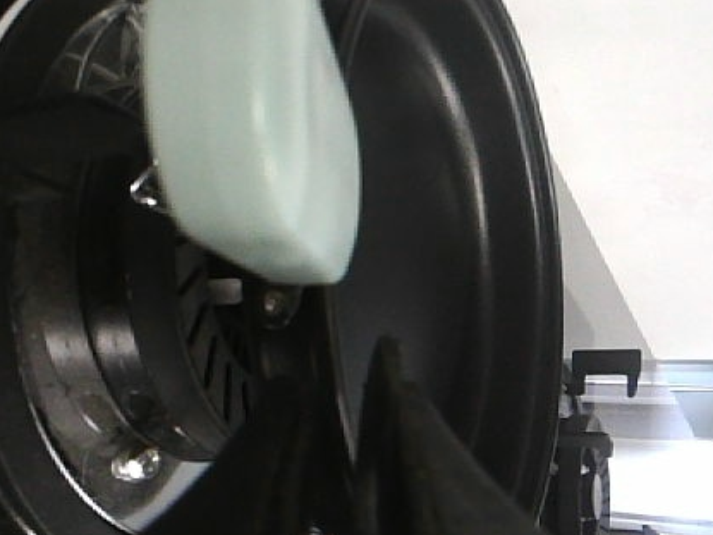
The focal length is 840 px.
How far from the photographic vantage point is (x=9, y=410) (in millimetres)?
179

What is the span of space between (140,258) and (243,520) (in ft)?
0.409

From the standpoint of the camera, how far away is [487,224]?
0.950ft

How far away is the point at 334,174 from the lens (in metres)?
0.107

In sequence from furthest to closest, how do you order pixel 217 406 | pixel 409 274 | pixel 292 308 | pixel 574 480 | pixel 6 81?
pixel 574 480 → pixel 409 274 → pixel 217 406 → pixel 6 81 → pixel 292 308

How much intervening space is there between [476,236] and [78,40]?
0.480ft

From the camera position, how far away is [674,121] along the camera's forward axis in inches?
25.12

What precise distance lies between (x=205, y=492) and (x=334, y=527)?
79 mm

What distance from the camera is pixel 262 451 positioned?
0.093m

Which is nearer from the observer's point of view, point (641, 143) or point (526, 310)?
point (526, 310)

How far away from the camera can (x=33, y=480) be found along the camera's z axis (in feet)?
0.607

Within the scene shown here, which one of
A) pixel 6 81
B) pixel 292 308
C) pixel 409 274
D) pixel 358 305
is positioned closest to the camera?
pixel 292 308

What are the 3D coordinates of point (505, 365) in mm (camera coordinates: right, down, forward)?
(50, 33, 282)

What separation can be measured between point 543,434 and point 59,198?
0.166m

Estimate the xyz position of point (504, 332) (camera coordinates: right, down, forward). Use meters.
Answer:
(0.050, 0.022, 0.286)

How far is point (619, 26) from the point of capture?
0.542m

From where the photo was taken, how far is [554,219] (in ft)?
0.951

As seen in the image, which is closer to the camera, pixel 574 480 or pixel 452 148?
pixel 452 148

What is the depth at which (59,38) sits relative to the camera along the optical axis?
0.631ft

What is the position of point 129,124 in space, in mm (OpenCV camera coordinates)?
(-38, -24, 139)

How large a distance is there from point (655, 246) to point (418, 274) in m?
0.667

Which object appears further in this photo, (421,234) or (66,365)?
(421,234)

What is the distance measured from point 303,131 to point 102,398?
142mm
